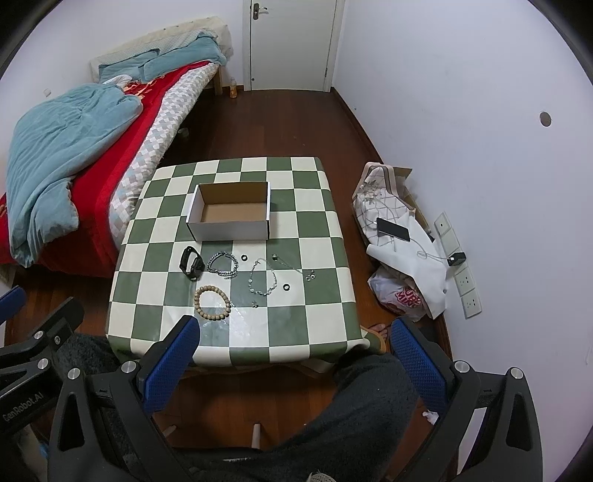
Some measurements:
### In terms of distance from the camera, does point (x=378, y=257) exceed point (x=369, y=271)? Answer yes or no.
No

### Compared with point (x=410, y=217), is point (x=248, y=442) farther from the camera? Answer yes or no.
No

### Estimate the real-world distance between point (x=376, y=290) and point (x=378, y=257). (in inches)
6.3in

